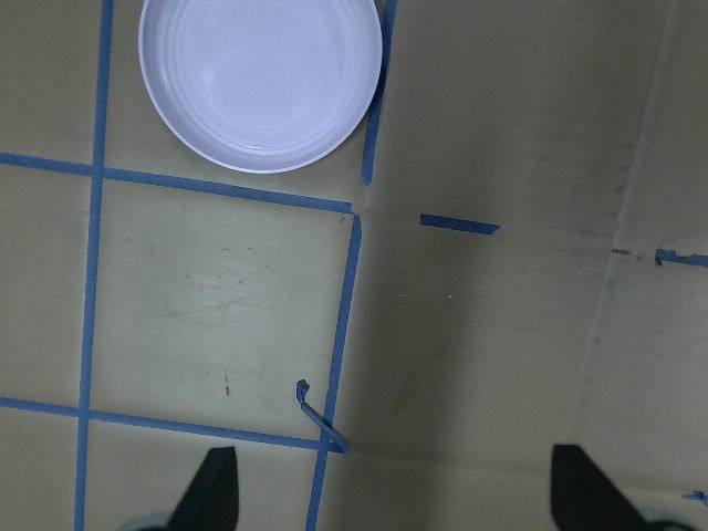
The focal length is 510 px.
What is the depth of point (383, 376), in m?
0.502
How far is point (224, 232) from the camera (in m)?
0.474
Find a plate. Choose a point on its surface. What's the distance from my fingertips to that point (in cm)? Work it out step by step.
Where the fingertips would meet: at (396, 451), depth ~ 16.0 cm
Plate: at (261, 83), depth ~ 44.2 cm
Ahead = object depth - fingertip depth = 44.2 - 16.0 = 28.2 cm
Right of the fingertips ~ -9.6 cm
Down from the fingertips ~ -21.5 cm
Total distance = sqrt(ahead**2 + right**2 + down**2) = sqrt(28.2**2 + (-9.6)**2 + (-21.5)**2) = 36.7 cm
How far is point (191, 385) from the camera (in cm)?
50.3
